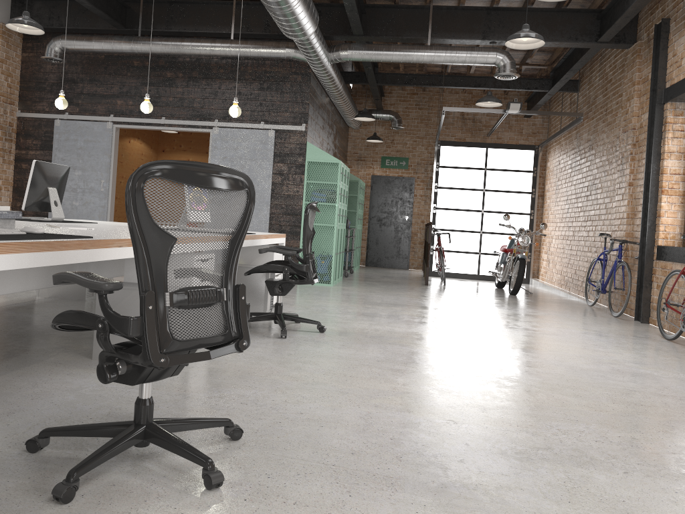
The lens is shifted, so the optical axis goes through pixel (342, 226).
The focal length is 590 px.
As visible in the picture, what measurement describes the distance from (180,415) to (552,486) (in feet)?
5.19

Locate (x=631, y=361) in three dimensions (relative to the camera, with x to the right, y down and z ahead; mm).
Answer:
(2250, 1045, 4618)

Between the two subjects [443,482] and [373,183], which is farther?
[373,183]

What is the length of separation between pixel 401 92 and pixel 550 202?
13.6 ft

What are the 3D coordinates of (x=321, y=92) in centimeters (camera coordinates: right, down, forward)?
(-34, -220, 966)

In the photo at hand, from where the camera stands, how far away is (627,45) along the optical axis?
25.9 ft

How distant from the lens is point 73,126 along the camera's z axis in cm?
913

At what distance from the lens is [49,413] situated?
2584mm

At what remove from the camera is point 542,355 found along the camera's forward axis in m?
4.59

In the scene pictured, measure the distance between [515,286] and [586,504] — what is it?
295 inches

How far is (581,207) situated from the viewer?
10.0 metres

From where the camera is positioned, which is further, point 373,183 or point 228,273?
point 373,183

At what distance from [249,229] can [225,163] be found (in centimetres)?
105

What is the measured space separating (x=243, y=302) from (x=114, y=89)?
7.88 m

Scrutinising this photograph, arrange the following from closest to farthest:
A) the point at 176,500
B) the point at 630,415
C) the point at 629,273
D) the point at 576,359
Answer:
1. the point at 176,500
2. the point at 630,415
3. the point at 576,359
4. the point at 629,273

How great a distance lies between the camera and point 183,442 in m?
2.07

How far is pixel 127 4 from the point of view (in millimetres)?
8815

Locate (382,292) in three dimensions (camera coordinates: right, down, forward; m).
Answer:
(0.56, 0.92, 8.36)

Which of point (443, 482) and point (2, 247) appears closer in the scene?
point (2, 247)

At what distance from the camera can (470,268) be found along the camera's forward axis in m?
13.4

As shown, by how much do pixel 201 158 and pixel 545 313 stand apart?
9.44 meters

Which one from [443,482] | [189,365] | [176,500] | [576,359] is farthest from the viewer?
[576,359]

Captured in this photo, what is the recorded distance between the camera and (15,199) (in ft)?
30.4
